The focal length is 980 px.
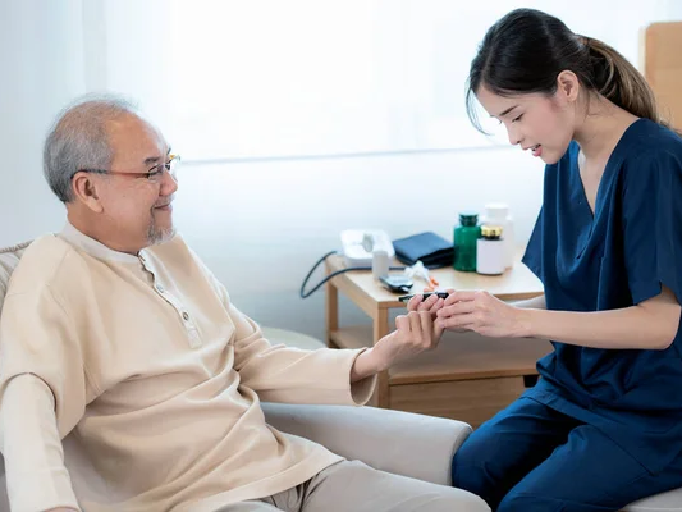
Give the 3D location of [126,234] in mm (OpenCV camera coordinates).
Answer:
(-357, -35, 1642)

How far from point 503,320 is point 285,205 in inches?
58.3

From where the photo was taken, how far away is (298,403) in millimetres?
1825

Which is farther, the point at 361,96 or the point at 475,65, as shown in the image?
the point at 361,96

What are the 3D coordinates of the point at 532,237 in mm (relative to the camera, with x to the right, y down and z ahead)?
(376, -36, 1922)

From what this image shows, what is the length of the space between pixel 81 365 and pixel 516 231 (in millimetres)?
1985

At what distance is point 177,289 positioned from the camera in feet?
5.76

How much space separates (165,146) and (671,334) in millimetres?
889

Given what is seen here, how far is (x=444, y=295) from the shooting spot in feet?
5.83

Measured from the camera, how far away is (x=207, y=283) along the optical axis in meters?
1.80

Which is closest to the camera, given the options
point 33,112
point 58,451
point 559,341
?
point 58,451

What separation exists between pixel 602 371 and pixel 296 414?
0.56m

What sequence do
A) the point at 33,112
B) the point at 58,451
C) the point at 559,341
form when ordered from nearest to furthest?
the point at 58,451, the point at 559,341, the point at 33,112

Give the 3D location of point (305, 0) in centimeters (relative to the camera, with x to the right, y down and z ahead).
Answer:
(-10, -73, 283)

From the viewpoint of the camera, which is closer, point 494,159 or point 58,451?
point 58,451

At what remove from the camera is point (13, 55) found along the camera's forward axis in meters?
2.67

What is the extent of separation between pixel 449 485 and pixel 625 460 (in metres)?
0.32

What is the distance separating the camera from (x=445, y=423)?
180 centimetres

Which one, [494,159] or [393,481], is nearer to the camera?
[393,481]

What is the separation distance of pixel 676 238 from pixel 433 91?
1.52 metres

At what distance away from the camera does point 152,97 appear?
2775 mm

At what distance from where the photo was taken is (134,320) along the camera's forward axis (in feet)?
5.30

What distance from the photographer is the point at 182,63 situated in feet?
9.11
